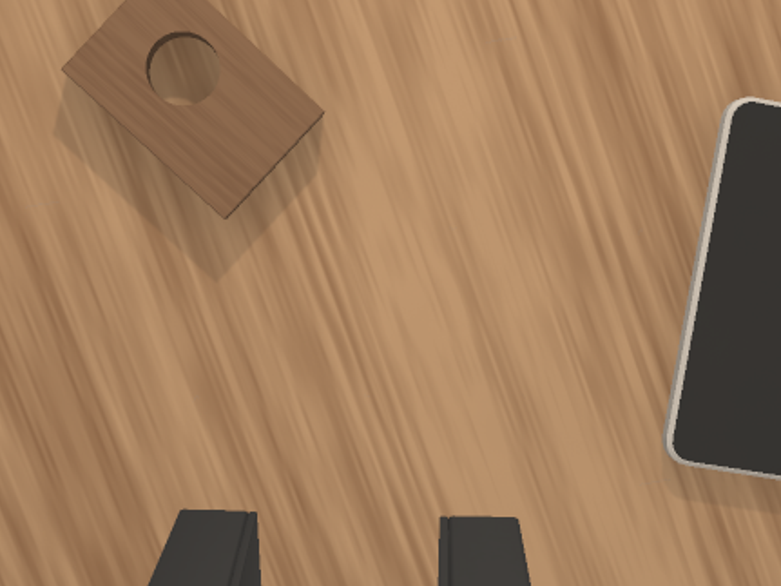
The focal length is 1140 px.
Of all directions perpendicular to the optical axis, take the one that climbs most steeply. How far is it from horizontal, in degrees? 6
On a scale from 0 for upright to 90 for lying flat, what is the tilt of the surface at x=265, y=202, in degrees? 90
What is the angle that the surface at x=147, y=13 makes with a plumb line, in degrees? 90
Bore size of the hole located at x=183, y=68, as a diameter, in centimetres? 2.7
